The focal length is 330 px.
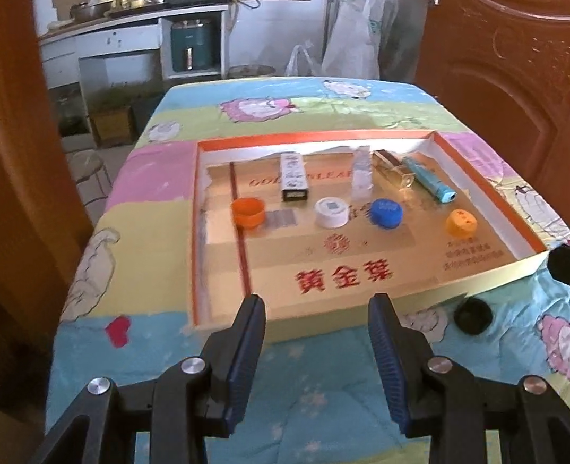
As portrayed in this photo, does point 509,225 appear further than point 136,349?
Yes

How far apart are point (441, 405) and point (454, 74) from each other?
40.22 inches

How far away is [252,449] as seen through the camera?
0.510ft

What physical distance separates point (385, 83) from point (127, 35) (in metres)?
1.366

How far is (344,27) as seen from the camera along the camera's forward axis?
1.332 m

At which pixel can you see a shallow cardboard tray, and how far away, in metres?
(492,272), 0.211 metres

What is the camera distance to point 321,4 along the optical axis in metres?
1.698

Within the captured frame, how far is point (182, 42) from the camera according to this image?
1449 mm

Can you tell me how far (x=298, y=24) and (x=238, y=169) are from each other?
1864 mm

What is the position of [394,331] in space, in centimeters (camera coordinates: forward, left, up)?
(9.2, -3.3, -3.1)

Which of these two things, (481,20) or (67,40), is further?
(67,40)

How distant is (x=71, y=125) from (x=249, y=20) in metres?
1.266

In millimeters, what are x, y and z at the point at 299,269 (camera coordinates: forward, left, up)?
(249, -11, -29)

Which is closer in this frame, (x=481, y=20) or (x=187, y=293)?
(x=187, y=293)

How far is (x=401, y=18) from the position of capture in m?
1.338

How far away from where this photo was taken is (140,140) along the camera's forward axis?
414mm

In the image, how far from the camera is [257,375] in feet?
0.625

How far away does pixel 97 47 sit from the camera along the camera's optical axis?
50.30 inches
